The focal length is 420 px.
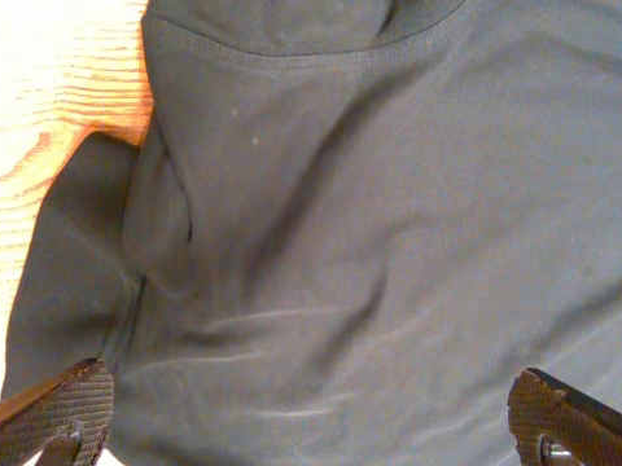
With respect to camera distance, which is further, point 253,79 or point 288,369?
point 288,369

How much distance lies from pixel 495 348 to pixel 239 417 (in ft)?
0.614

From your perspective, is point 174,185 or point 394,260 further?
point 394,260

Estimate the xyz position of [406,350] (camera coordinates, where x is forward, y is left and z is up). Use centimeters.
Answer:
(28.9, -6.6, -8.1)

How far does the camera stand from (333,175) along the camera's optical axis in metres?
0.245

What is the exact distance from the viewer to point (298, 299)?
263 mm

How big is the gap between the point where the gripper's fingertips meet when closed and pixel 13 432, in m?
0.055

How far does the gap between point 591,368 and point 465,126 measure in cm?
22.5

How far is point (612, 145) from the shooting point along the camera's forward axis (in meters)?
0.275

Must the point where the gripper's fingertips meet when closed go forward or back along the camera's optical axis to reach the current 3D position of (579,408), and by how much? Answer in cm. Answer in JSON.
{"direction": "back", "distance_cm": 2.3}

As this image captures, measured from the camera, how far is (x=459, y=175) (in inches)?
10.30

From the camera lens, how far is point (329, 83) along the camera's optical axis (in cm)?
22.9

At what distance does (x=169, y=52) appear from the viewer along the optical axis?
0.721ft

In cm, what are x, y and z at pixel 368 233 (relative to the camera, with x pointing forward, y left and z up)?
(26.1, -3.6, 0.0)

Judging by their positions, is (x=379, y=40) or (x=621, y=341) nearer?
(x=379, y=40)

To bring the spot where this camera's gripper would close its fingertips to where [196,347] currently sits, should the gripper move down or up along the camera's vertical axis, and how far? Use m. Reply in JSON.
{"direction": "down", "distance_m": 0.037}

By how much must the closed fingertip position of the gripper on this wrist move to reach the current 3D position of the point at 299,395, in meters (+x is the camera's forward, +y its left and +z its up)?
(0.185, 0.007, -0.075)

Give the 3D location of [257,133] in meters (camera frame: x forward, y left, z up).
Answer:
(0.233, 0.030, 0.055)

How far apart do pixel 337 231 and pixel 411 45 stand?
112 millimetres

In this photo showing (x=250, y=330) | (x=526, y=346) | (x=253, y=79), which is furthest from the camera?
(x=526, y=346)

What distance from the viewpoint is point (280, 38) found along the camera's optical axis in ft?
0.723

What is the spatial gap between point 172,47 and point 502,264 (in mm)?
244

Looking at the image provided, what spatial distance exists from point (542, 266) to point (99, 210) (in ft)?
0.946

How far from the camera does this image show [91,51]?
210 mm

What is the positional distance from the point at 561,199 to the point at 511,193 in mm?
39

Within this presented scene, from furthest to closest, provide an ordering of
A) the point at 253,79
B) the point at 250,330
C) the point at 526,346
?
1. the point at 526,346
2. the point at 250,330
3. the point at 253,79

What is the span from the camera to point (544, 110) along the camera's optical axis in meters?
0.259
